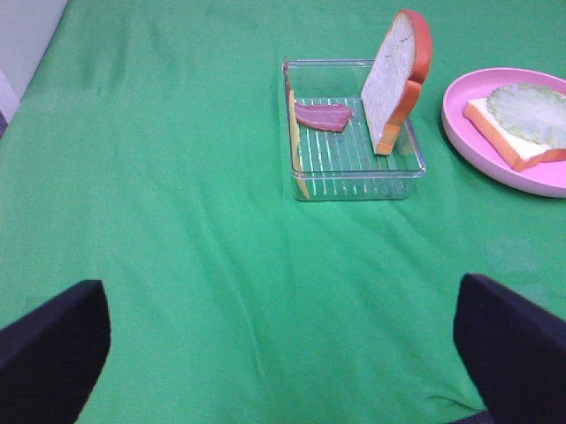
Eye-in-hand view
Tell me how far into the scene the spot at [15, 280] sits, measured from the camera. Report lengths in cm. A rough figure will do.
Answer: 39 cm
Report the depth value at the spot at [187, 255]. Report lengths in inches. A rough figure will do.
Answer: 16 in
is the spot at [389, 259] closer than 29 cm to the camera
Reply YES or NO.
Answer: NO
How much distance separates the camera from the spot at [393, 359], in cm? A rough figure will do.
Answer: 35 cm
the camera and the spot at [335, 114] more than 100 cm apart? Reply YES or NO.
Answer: NO
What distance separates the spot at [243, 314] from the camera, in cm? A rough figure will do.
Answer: 37 cm
